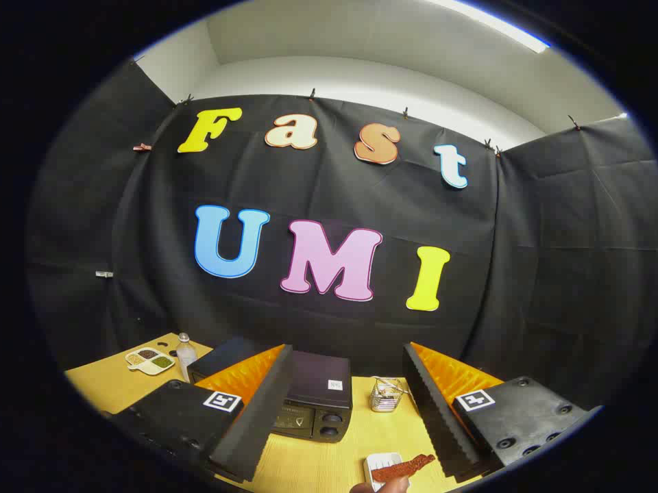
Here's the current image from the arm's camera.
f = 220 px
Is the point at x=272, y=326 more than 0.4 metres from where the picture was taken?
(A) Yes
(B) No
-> (A) Yes
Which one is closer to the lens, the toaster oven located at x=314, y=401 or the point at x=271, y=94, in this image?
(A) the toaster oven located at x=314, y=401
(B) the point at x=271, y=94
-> (A) the toaster oven located at x=314, y=401
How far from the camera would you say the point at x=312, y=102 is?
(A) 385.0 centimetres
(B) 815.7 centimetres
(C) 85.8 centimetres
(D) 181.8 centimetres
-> (C) 85.8 centimetres
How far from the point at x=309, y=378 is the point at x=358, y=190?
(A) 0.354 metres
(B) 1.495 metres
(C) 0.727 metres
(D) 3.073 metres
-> (C) 0.727 metres
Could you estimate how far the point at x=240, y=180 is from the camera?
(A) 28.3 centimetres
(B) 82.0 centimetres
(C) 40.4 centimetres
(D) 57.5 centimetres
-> (B) 82.0 centimetres
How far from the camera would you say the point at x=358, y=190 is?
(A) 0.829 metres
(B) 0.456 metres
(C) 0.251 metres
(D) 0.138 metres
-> (A) 0.829 metres
